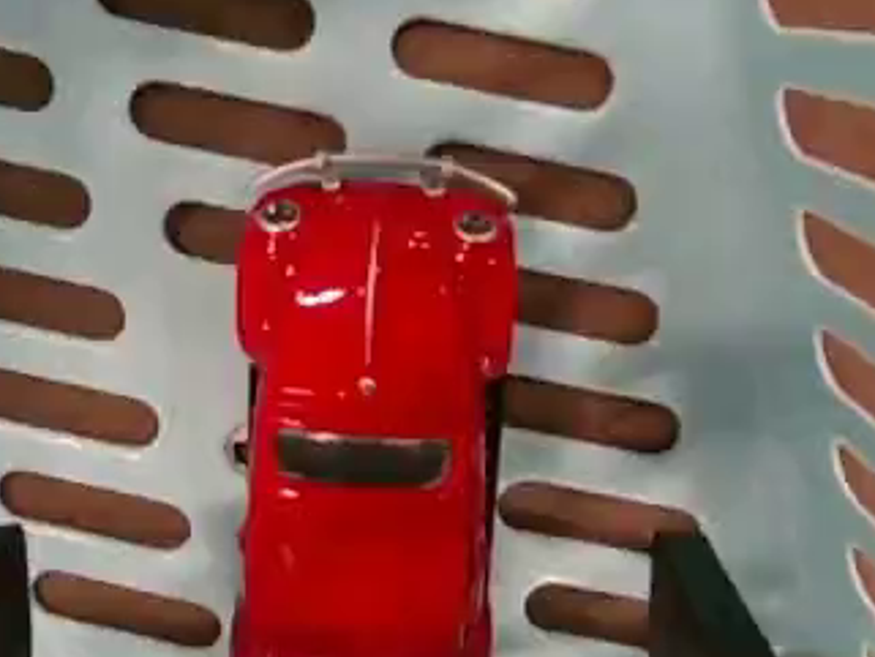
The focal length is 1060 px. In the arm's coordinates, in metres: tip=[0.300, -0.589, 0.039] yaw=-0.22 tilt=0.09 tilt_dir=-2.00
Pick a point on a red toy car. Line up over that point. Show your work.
Red toy car: pixel (374, 464)
Where the gripper would land: (346, 545)
Error right in the image ≈ 0.004 m
Error up in the image ≈ 0.013 m
Image right, in the arm's axes = (cos(yaw), sin(yaw)) = (cos(-0.22), sin(-0.22)) = (0.976, -0.218)
Image up, in the arm's axes = (-sin(yaw), cos(yaw)) = (0.218, 0.976)
Move = error right · image right + error up · image up = 0.004 · (0.976, -0.218) + 0.013 · (0.218, 0.976) = (0.007, 0.012) m
New position = tip + move = (0.300, -0.589) + (0.007, 0.012) = (0.307, -0.577) m
Length of the move = √(0.007² + 0.012²) = 0.014 m
Lined up to begin with (within 0.02 m)? 0.014 < 0.02, so yes
